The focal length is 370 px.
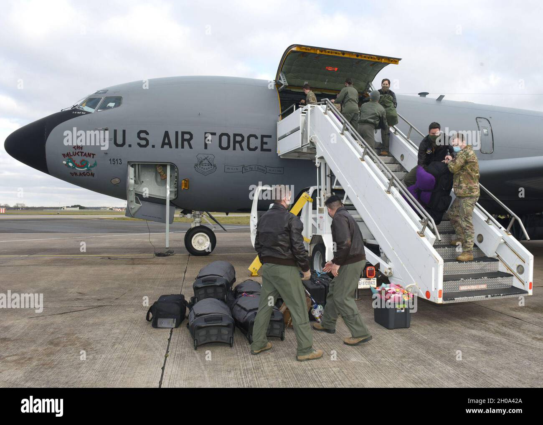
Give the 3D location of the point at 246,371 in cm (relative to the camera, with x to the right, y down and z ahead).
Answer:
(-26, 168, 392)

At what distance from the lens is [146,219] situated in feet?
34.5

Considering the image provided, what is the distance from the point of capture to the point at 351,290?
15.5 feet

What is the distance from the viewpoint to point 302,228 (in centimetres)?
440

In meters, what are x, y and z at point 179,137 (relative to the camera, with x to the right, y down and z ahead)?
(-2.53, -2.06, 10.20)

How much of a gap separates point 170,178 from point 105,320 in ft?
18.0

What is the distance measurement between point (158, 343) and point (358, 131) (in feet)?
20.3

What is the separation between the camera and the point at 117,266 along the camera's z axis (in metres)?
10.1

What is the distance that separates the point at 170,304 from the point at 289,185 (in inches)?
237

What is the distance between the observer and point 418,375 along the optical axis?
3.87 meters

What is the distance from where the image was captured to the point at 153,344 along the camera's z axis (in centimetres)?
468

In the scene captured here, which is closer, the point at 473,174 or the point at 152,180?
the point at 473,174

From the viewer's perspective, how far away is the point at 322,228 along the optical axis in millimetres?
7965

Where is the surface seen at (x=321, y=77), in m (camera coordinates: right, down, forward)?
(1.47, -3.96, 10.93)

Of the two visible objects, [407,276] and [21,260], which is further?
[21,260]

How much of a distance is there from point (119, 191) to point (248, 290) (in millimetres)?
6346

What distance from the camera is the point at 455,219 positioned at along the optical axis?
643cm

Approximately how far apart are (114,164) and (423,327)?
851cm

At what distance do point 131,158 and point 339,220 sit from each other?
284 inches

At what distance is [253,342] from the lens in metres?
4.38
